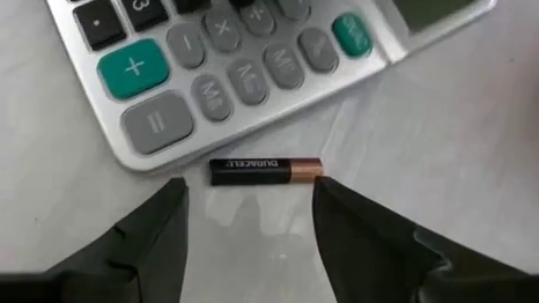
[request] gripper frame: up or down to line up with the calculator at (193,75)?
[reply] Up
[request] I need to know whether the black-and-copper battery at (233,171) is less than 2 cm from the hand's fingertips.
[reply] Nope
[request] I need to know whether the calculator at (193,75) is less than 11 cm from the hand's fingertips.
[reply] Yep
